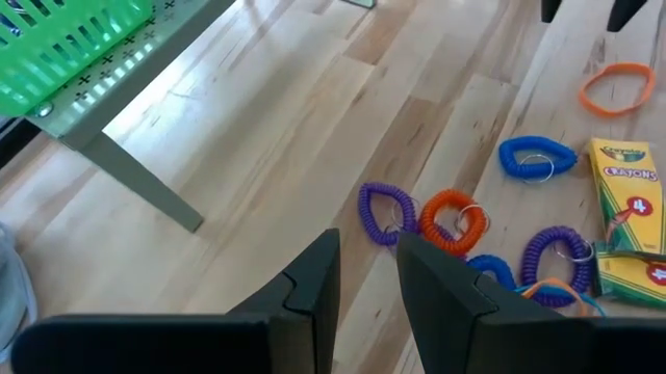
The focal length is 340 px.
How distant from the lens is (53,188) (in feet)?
1.031

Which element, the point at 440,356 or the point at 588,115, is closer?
the point at 440,356

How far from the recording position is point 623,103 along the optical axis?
0.289 metres

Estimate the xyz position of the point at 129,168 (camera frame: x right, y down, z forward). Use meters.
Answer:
(-0.122, -0.012, 0.198)

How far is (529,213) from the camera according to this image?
10.07 inches

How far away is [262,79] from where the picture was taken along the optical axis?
347 millimetres

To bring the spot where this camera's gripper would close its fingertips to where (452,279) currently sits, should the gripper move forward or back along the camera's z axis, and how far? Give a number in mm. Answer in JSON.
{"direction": "back", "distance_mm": 39}

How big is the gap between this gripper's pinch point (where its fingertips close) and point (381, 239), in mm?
142

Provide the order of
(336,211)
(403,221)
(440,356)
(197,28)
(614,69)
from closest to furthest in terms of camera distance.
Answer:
(440,356) < (197,28) < (403,221) < (336,211) < (614,69)

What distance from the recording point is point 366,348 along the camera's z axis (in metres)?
0.227

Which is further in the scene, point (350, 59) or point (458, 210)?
point (350, 59)

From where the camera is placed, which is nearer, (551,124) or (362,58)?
(551,124)

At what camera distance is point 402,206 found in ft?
0.829

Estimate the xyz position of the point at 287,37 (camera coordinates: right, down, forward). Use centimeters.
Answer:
(-5.2, -16.8, 37.1)

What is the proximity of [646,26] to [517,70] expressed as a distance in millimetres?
136

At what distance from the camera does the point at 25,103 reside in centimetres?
16.0

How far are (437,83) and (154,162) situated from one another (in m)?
0.278

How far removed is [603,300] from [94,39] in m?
0.342

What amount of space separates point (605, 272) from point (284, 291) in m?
0.246

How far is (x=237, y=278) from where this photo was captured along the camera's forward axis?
0.258 m

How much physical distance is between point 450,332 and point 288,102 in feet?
0.969

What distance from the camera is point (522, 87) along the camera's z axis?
308 millimetres

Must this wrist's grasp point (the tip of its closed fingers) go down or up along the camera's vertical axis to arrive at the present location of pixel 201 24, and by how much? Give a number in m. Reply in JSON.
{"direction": "up", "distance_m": 0.116}

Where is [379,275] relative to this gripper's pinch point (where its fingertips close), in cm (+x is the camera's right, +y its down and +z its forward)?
(2.2, 4.4, 13.8)

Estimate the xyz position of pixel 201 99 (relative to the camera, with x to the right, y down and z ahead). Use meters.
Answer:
(-0.137, -0.093, 0.345)

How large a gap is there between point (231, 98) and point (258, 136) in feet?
0.196

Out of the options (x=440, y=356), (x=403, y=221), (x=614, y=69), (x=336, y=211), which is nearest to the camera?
(x=440, y=356)
